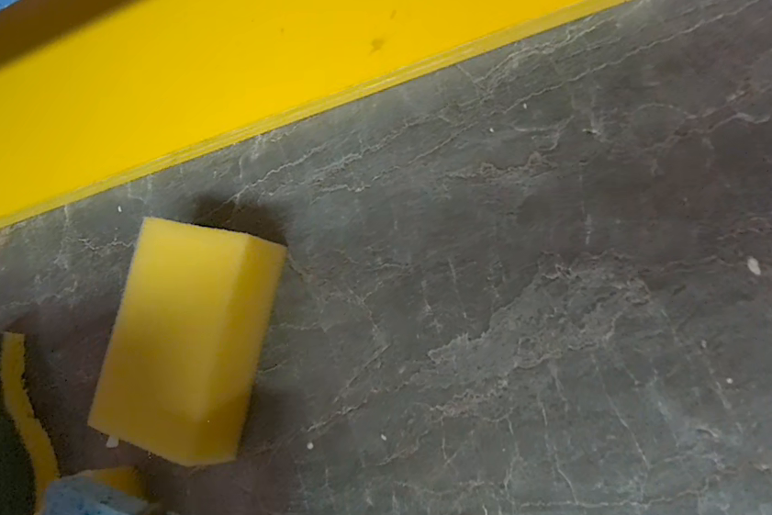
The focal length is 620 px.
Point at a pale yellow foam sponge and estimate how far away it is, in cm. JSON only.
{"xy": [201, 284], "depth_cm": 29.1}
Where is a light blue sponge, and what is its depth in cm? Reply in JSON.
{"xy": [85, 513], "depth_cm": 22.5}
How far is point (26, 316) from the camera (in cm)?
37.7
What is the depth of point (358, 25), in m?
0.313
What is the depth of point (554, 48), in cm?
28.2
